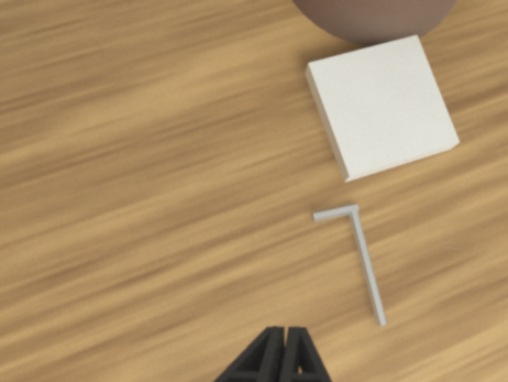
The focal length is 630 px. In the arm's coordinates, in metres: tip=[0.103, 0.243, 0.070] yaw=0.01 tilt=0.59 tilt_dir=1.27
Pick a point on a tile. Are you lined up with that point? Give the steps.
Tile: at (381, 107)
Spot straight below the gripper: (249, 341)
Offset right in the picture ≈ 0.046 m
Offset up in the picture ≈ 0.091 m
Picture right, in the arm's axes = (cos(yaw), sin(yaw)) = (cos(0.01), sin(0.01)) = (1.000, 0.010)
Picture up, in the arm's axes = (-sin(yaw), cos(yaw)) = (-0.010, 1.000)
Move = offset right × picture right + offset up × picture up = 0.046 × (1.000, 0.010) + 0.091 × (-0.010, 1.000) = (0.045, 0.091) m
Target = tip + move = (0.103, 0.243) + (0.045, 0.091) = (0.148, 0.334) m
Distance to move = √(0.045² + 0.091²) = 0.102 m
Lined up (within 0.02 m)? 0.102 ≥ 0.02, so no
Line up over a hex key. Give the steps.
Hex key: at (362, 252)
Spot straight below the gripper: (249, 341)
Offset right in the picture ≈ 0.040 m
Offset up in the picture ≈ 0.034 m
Picture right, in the arm's axes = (cos(yaw), sin(yaw)) = (cos(0.01), sin(0.01)) = (1.000, 0.010)
Picture up, in the arm's axes = (-sin(yaw), cos(yaw)) = (-0.010, 1.000)
Move = offset right × picture right + offset up × picture up = 0.040 × (1.000, 0.010) + 0.034 × (-0.010, 1.000) = (0.040, 0.034) m
Target = tip + move = (0.103, 0.243) + (0.040, 0.034) = (0.143, 0.277) m
Distance to move = √(0.040² + 0.034²) = 0.052 m
Lined up before moving (within 0.02 m)? 0.052 ≥ 0.02, so no
